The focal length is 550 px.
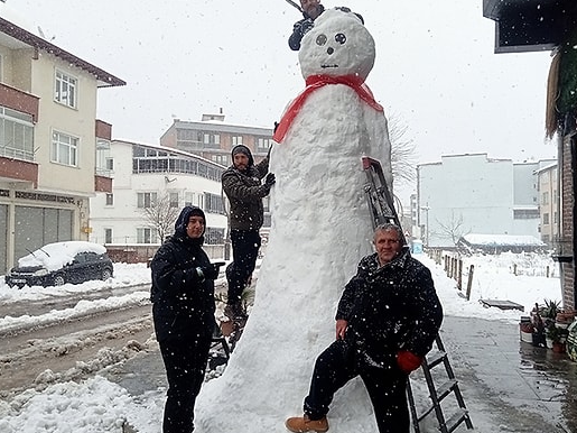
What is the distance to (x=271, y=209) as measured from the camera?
470 cm

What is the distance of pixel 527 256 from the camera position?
137 ft

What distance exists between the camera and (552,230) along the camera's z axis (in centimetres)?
3735

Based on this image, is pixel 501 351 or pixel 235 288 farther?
pixel 501 351

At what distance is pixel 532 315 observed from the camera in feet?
26.1

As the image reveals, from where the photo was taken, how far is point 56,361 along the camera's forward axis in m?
7.86

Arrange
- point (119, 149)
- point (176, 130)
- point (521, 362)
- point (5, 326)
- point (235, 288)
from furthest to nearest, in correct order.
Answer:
1. point (176, 130)
2. point (119, 149)
3. point (5, 326)
4. point (521, 362)
5. point (235, 288)

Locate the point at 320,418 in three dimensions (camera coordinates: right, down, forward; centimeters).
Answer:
(22, 135, 364)

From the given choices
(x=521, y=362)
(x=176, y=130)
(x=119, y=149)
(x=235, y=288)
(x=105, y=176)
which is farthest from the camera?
(x=176, y=130)

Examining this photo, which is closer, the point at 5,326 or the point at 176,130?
the point at 5,326

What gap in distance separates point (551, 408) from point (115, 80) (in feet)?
85.8

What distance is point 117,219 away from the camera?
134 feet

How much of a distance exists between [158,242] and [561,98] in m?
34.4

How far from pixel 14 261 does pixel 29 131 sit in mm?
5360

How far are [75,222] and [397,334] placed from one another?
25.5m

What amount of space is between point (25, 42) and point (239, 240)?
21.1m

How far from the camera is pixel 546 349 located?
7433mm

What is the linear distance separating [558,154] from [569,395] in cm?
482

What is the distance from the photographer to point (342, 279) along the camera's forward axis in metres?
4.13

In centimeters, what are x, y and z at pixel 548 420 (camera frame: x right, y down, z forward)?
(217, 170, 454)

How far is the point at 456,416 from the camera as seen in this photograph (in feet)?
13.8

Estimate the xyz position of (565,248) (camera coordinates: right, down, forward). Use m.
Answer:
(4.14, 0.48, 8.16)

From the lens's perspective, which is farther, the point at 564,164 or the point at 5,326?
the point at 5,326
